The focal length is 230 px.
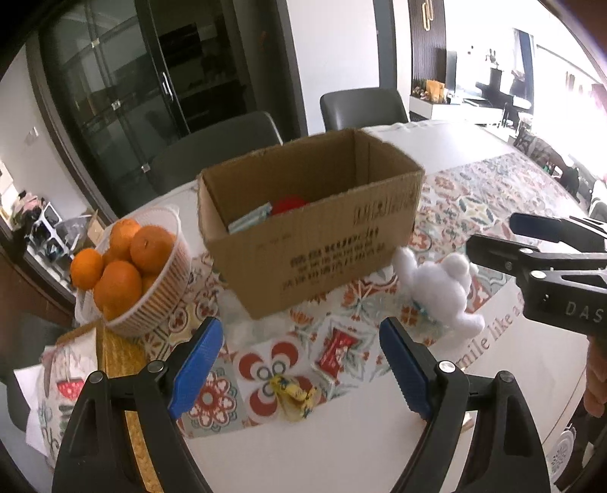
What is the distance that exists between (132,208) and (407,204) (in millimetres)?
1784

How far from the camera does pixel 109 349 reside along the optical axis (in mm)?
203

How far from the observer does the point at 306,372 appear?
24.9 centimetres

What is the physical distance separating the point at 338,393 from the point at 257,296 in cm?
14.5

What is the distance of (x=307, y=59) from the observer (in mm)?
1006

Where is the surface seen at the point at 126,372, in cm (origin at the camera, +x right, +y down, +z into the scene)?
(-22.7, 15.0, 21.4)

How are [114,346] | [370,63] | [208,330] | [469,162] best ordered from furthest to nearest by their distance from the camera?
[370,63], [469,162], [114,346], [208,330]

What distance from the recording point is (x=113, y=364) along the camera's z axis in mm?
196

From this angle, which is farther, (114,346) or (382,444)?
(114,346)

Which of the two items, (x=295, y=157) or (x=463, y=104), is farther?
(x=463, y=104)

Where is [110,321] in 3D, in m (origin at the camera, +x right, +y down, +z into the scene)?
(-0.263, 0.087, 0.234)

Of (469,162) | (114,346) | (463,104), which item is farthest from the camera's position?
(463,104)

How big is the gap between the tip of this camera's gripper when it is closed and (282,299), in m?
0.150

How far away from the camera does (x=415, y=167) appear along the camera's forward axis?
21.9 centimetres

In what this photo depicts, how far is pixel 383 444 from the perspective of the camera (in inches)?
7.12

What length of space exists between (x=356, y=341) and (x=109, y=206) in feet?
5.865

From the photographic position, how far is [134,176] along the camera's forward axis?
121.3cm

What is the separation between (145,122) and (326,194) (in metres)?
1.377

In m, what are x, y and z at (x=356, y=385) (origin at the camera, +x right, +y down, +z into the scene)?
(0.063, 0.144, 0.231)

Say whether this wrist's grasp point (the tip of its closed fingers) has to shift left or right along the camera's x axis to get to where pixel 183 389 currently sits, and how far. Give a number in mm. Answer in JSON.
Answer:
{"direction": "left", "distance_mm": 42}

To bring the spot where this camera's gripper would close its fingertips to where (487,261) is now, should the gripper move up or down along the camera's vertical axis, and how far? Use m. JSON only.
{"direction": "up", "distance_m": 0.033}

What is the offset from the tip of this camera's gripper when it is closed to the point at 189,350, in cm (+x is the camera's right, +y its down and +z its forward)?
(-4.5, 0.3, -4.8)

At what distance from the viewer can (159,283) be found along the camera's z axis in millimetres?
269

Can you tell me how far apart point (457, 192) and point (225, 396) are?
55.5cm

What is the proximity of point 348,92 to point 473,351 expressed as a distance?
0.797 m

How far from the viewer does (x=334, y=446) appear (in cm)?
18.9

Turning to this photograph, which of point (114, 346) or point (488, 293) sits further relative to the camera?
point (488, 293)
